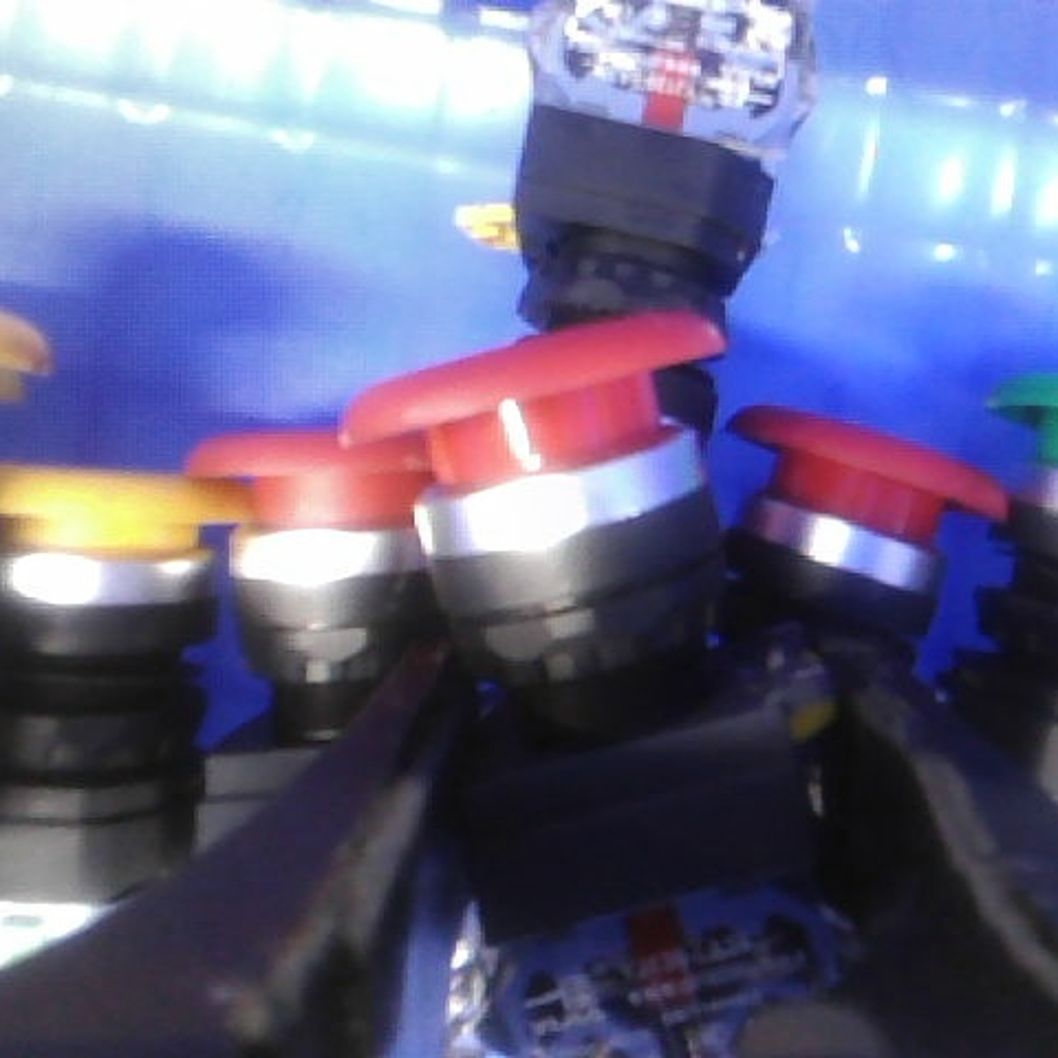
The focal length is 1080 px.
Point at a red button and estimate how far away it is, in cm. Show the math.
Pixel: (860, 474)
Endpoints: (748, 439), (994, 519)
Apparent size = √((994 − 748)² + (519 − 439)²) = 259 px
Real size ≈ 3.4 cm
Distance from the camera = focal length × real size / apparent size = 1080 × 3.4 / 259 = 14.2 cm
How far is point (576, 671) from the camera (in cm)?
10.0
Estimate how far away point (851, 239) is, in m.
0.17
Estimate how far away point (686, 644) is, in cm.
10.4
